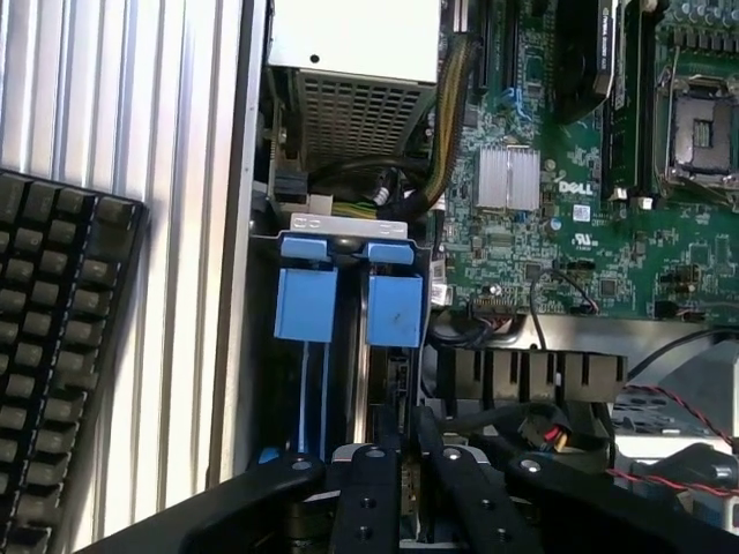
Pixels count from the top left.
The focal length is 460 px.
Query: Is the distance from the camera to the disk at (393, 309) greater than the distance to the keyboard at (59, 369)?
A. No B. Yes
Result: A.
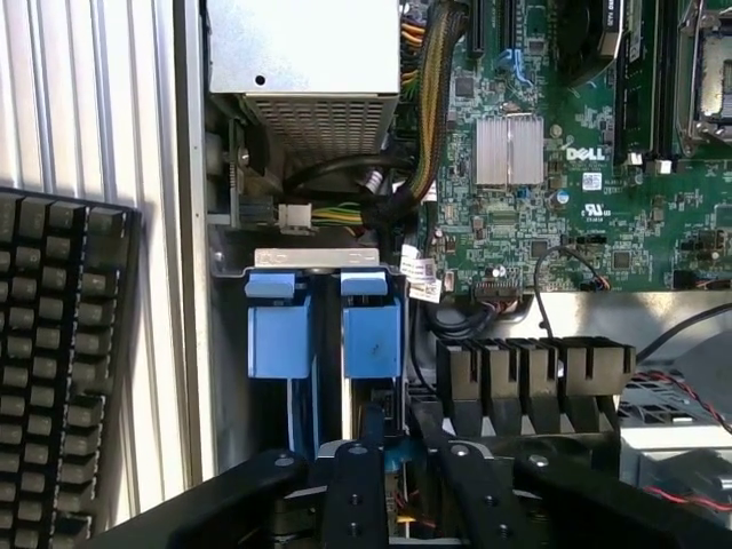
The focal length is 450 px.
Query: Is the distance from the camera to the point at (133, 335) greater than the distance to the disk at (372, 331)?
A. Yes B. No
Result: A.
